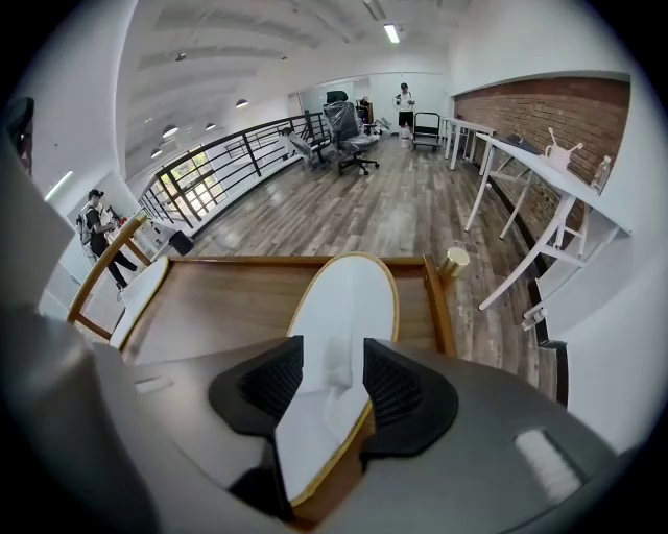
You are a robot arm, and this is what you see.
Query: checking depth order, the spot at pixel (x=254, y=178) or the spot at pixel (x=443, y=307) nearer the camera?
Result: The spot at pixel (x=443, y=307)
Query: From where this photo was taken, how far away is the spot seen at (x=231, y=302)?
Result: Roughly 19.7 centimeters
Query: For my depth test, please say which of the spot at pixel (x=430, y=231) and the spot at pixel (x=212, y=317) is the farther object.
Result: The spot at pixel (x=430, y=231)
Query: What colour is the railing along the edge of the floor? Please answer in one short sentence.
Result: The railing is black.
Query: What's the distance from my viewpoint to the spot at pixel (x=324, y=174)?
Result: Roughly 231.0 centimeters
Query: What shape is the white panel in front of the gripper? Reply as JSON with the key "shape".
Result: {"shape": "oval"}
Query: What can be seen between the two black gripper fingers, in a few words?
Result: part of a white panel with a tan rim
